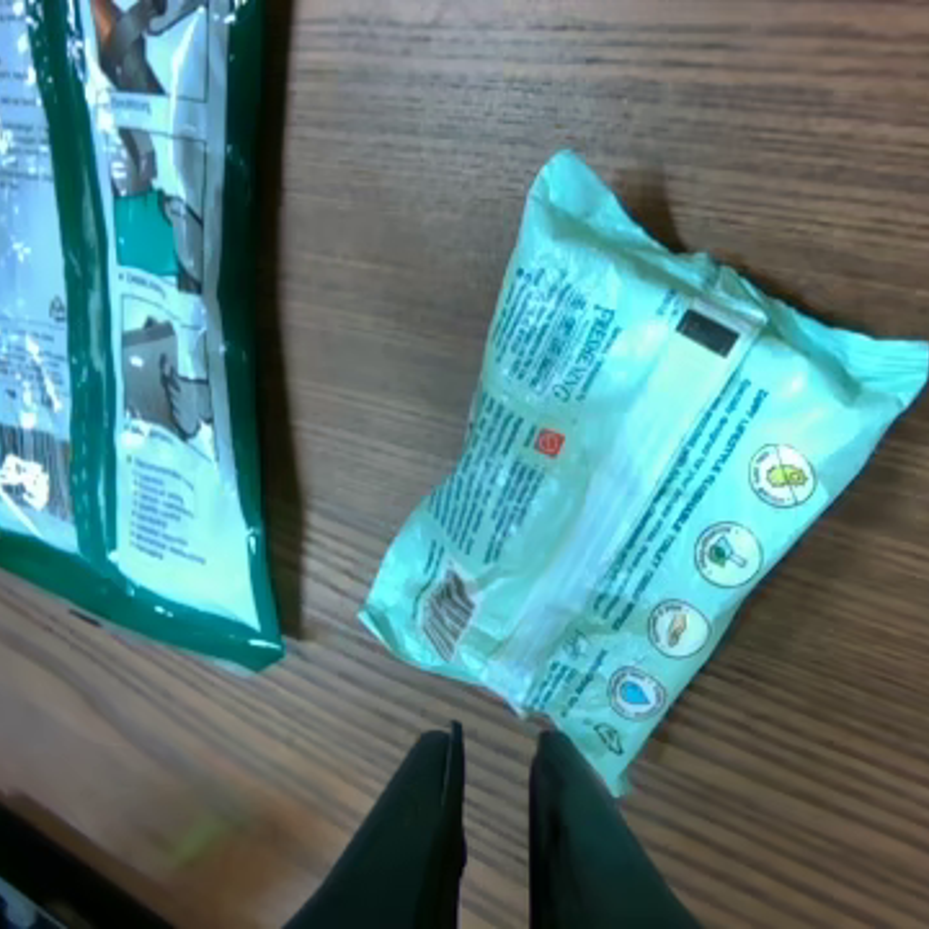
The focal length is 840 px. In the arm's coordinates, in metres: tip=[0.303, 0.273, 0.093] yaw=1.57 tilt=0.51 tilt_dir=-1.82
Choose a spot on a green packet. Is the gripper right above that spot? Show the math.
Green packet: pixel (685, 414)
Spot straight below the gripper: (696, 532)
Error right in the picture ≈ -0.004 m
Error up in the picture ≈ 0.023 m
Picture right, in the arm's axes = (cos(yaw), sin(yaw)) = (cos(1.57), sin(1.57)) = (0.001, 1.000)
Picture up, in the arm's axes = (-sin(yaw), cos(yaw)) = (-1.000, 0.001)
Move = error right × picture right + error up × picture up = -0.004 × (0.001, 1.000) + 0.023 × (-1.000, 0.001) = (-0.023, -0.004) m
Goal = tip + move = (0.303, 0.273) + (-0.023, -0.004) = (0.280, 0.269) m
Distance to move = √((-0.023)² + (-0.004)²) = 0.023 m
Lined up (within 0.02 m)? 0.023 ≥ 0.02, so no
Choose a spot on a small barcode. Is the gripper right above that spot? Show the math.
Small barcode: pixel (447, 602)
Spot straight below the gripper: (696, 532)
Error right in the picture ≈ -0.058 m
Error up in the picture ≈ -0.031 m
Picture right, in the arm's axes = (cos(yaw), sin(yaw)) = (cos(1.57), sin(1.57)) = (0.001, 1.000)
Picture up, in the arm's axes = (-sin(yaw), cos(yaw)) = (-1.000, 0.001)
Move = error right × picture right + error up × picture up = -0.058 × (0.001, 1.000) + (-0.031) × (-1.000, 0.001) = (0.031, -0.058) m
Goal = tip + move = (0.303, 0.273) + (0.031, -0.058) = (0.334, 0.215) m
Distance to move = √(0.031² + (-0.058)²) = 0.066 m
Lined up (within 0.02 m)? 0.066 ≥ 0.02, so no
